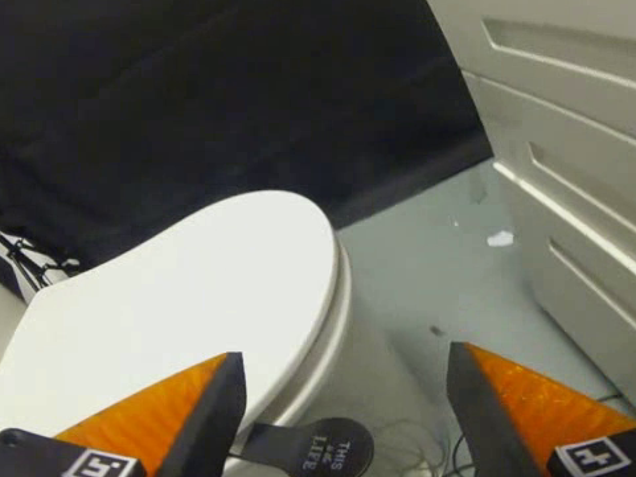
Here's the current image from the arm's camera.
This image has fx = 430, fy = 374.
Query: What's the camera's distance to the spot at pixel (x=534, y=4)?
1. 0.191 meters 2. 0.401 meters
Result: 1
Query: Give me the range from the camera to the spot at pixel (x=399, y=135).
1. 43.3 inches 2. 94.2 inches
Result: 1
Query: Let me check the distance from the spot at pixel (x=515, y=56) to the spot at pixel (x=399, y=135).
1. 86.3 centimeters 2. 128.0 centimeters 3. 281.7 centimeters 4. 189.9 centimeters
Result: 1
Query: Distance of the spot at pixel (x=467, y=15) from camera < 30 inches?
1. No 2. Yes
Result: 2
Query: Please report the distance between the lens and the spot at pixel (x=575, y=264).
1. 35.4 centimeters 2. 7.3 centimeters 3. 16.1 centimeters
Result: 1
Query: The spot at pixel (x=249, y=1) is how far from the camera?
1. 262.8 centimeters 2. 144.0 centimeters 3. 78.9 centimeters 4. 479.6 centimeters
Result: 3
